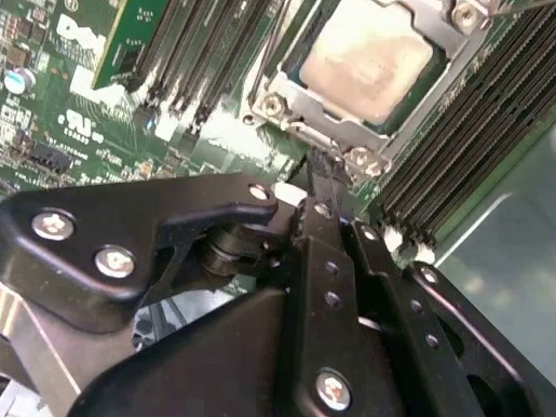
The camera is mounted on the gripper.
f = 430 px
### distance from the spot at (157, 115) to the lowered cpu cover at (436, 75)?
116 millimeters

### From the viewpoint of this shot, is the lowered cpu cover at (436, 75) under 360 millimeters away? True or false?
true

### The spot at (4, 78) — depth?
182 millimeters

